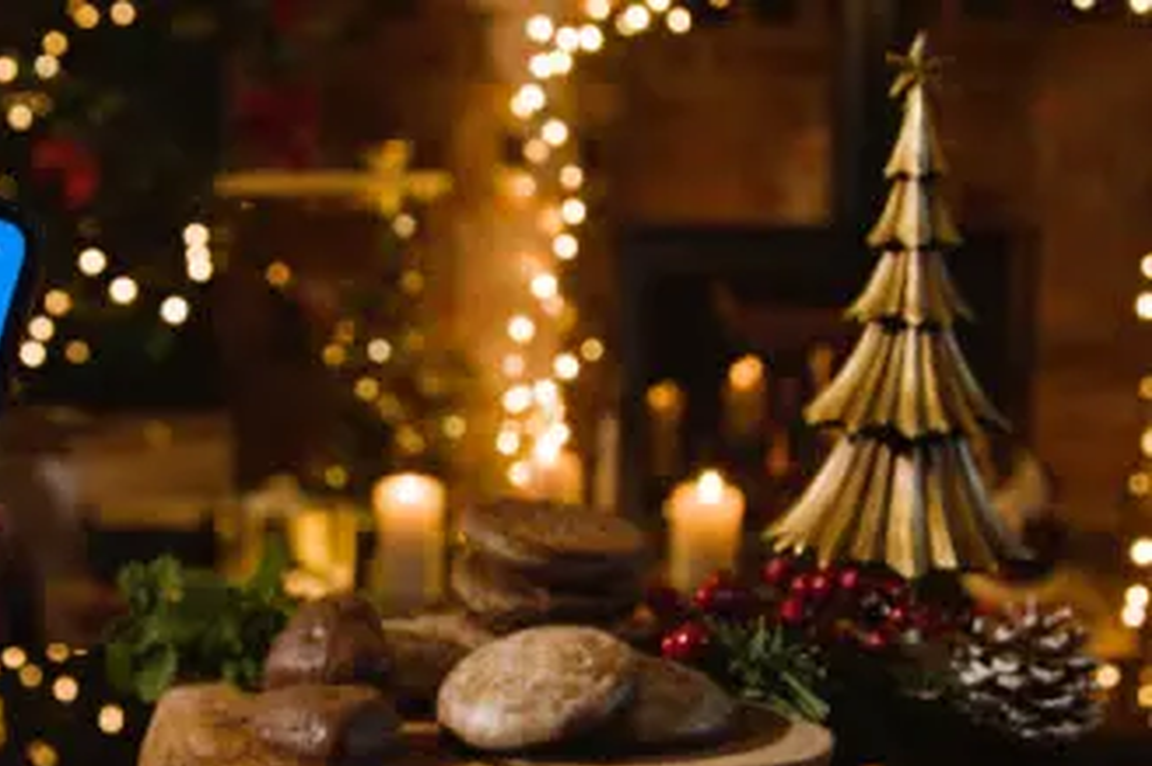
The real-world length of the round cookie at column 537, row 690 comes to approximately 0.3 ft.
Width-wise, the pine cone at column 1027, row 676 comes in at 0.2 ft.
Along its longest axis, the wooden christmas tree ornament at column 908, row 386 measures 0.8 ft.
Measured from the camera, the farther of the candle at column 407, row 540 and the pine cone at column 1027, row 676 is the candle.
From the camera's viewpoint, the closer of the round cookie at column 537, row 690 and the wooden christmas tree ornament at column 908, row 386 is the round cookie.
